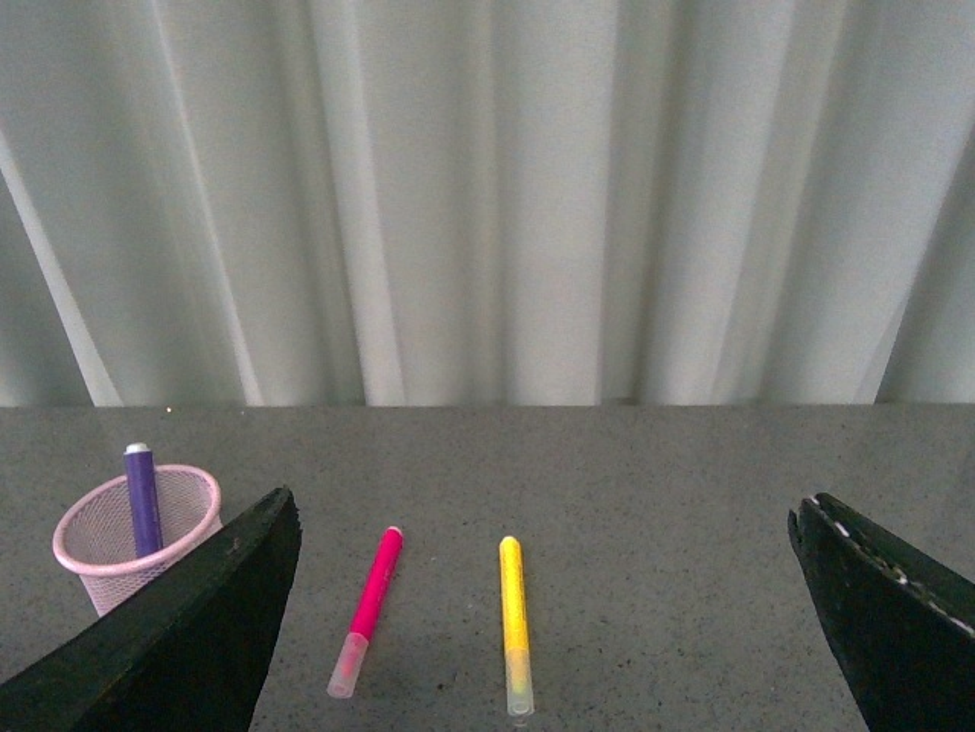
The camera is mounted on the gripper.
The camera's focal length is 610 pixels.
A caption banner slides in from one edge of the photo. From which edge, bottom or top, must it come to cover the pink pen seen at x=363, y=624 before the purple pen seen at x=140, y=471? Bottom
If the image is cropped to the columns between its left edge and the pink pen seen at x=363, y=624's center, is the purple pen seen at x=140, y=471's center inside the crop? Yes
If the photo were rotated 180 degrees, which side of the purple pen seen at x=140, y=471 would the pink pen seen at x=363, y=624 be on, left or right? Left
